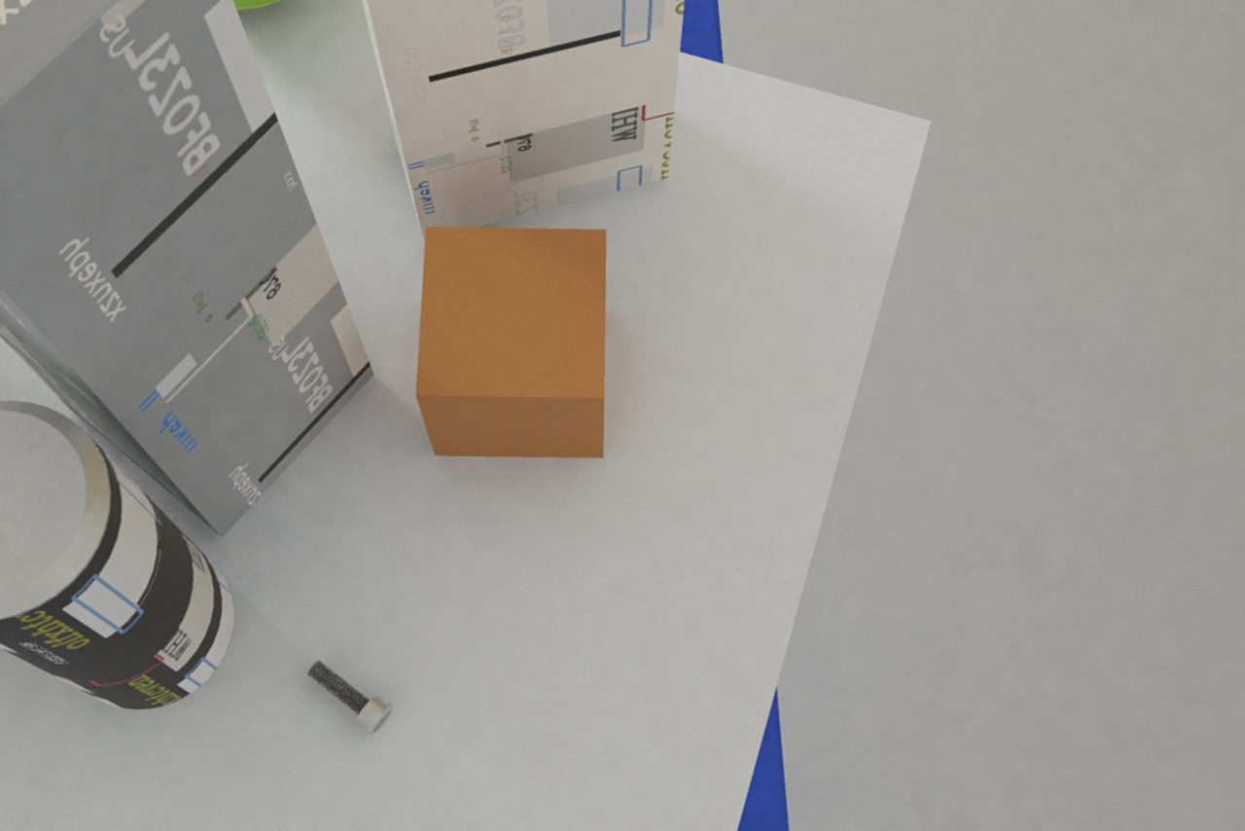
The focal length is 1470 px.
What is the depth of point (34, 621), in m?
0.34
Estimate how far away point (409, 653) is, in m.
0.46
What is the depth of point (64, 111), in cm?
27.8
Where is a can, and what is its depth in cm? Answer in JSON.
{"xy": [99, 571], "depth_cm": 34.3}
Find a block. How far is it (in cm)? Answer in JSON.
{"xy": [513, 342], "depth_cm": 43.7}
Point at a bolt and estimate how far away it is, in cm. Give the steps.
Location: (353, 699)
Edges: (312, 666), (383, 723)
Span in pixels = √((383 - 312)² + (723 - 666)²) = 91 px
True span ≈ 2.9 cm
Depth = focal length × true span / span in pixels = 1470 × 2.9 / 91 = 46.8 cm
